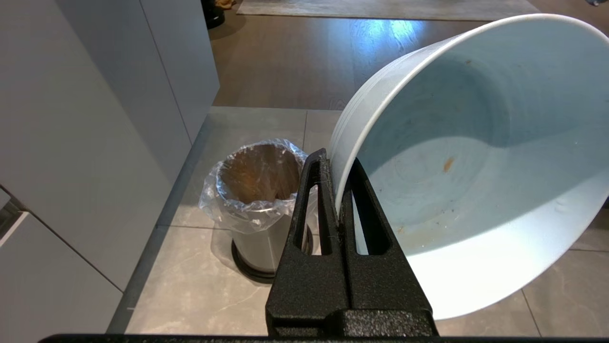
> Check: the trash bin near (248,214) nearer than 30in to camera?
Yes
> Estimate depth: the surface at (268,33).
~69.4in
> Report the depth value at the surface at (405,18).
~75.6in
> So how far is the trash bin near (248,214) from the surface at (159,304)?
~15.3in
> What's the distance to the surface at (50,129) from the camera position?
~18.8in
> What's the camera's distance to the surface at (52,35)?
~18.5in
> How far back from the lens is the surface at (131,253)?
~27.7in
